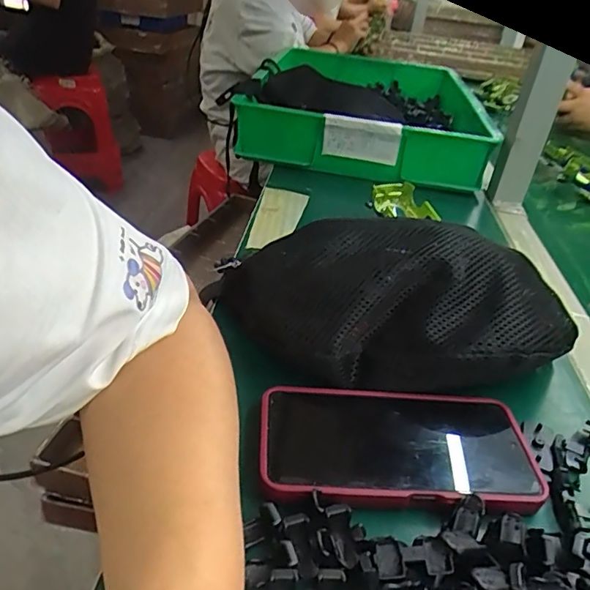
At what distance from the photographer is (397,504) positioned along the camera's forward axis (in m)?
0.290

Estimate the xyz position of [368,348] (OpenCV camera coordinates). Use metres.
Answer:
(0.051, 0.038, 0.362)

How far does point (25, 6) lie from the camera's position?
1.902 metres

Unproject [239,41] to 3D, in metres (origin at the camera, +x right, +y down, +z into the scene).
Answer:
(-0.120, -0.546, 1.115)

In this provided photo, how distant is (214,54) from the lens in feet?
3.936

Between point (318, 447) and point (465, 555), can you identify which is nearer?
point (465, 555)

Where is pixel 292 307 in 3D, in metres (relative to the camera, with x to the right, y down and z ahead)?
(-0.002, 0.009, 0.367)

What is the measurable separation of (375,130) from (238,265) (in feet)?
1.065

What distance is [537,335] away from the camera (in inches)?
13.53

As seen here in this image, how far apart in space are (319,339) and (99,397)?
0.475 feet

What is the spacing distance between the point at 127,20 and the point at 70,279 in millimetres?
2553

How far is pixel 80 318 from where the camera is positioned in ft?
0.772

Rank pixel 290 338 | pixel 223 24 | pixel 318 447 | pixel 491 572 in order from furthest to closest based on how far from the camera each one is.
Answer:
pixel 223 24, pixel 318 447, pixel 290 338, pixel 491 572

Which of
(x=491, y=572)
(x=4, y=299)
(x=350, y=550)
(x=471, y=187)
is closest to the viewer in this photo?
(x=4, y=299)

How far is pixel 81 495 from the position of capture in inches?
26.72

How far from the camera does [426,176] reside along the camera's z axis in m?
0.738

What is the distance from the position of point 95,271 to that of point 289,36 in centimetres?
95.2

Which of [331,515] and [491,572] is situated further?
[331,515]

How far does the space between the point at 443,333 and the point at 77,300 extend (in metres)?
0.231

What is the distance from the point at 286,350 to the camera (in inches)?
13.95

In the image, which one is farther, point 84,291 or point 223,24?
point 223,24

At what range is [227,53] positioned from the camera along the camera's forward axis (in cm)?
116.1

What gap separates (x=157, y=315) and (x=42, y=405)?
0.233 ft
